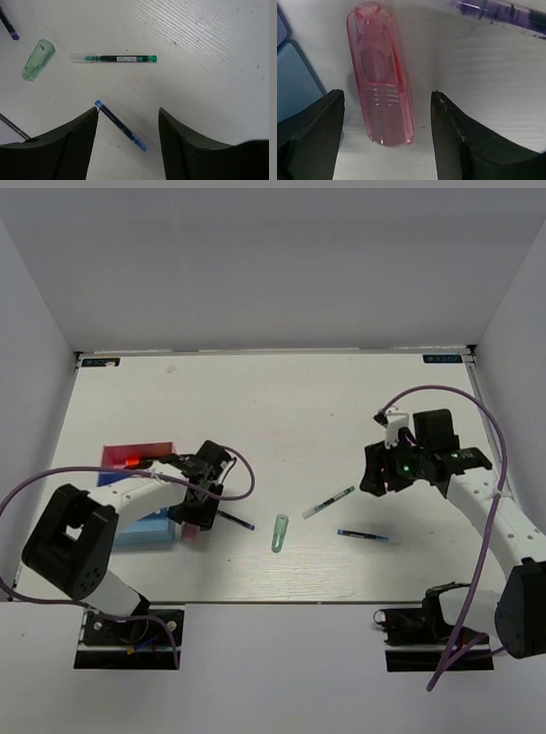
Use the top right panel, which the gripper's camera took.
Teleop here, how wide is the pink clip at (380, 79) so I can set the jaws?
roughly 25 mm

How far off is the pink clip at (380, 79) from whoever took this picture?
roughly 141 mm

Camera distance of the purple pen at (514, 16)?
roughly 115 mm

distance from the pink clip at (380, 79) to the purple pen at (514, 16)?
roughly 65 mm

